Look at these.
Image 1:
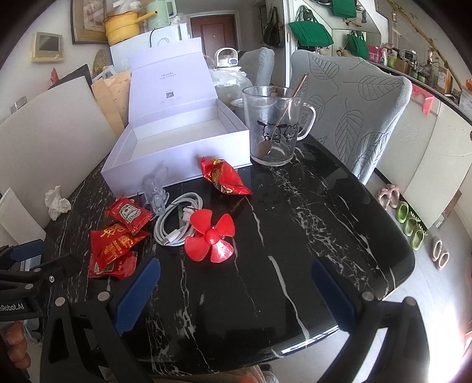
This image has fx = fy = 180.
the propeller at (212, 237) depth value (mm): 162
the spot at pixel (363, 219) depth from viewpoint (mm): 187
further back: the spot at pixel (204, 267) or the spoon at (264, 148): spoon at (264, 148)
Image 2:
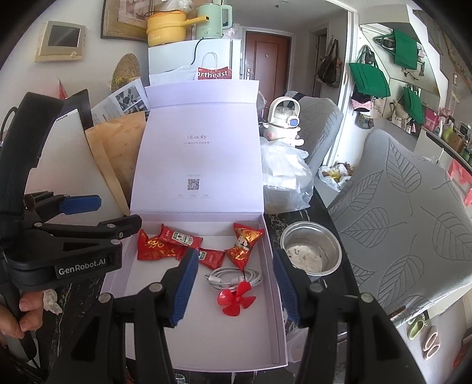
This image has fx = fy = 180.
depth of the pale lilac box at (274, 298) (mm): 197
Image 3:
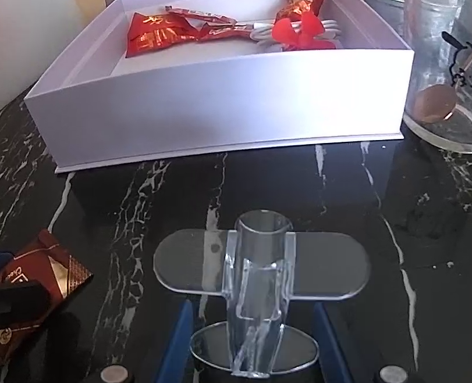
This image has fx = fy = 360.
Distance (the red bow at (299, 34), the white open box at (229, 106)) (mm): 113
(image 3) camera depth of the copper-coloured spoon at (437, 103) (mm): 173
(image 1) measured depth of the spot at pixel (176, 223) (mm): 209
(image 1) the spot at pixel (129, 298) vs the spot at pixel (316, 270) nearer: spot at pixel (129, 298)
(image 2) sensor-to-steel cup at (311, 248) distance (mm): 291
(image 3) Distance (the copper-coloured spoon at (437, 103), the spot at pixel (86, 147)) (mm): 207
